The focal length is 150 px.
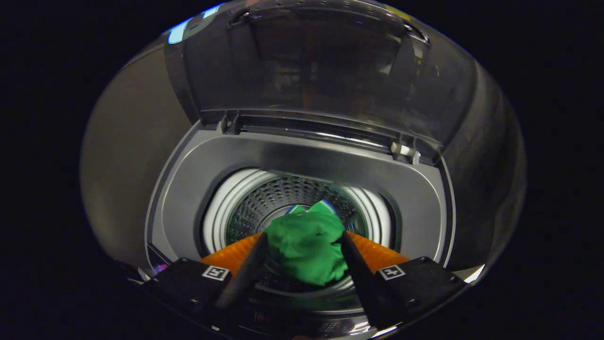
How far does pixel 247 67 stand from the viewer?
0.115 meters

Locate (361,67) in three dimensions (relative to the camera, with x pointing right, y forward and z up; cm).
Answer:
(5.2, 10.1, 11.6)

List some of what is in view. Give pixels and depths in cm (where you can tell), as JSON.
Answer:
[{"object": "drum", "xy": [288, 193]}, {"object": "lid", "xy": [302, 61], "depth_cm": 10.7}, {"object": "green cloth", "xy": [306, 248]}]

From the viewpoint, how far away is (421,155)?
163mm

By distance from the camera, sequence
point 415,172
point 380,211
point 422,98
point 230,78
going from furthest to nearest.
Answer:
point 380,211, point 415,172, point 230,78, point 422,98

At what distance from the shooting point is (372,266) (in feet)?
0.258

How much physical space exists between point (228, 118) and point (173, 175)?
112 millimetres

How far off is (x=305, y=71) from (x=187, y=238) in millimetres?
266

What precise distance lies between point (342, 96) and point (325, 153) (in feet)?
0.249

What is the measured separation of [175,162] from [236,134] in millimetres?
98

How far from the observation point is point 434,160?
16.0cm

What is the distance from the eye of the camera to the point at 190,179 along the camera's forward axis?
0.170 metres

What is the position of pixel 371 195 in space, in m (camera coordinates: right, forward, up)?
(0.101, 0.220, -0.033)

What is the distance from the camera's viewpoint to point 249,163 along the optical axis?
0.213 m

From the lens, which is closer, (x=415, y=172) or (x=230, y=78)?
(x=230, y=78)

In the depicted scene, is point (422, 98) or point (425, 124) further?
point (425, 124)

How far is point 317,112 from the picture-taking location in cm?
15.4

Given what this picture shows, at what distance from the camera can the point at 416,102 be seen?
0.369 ft
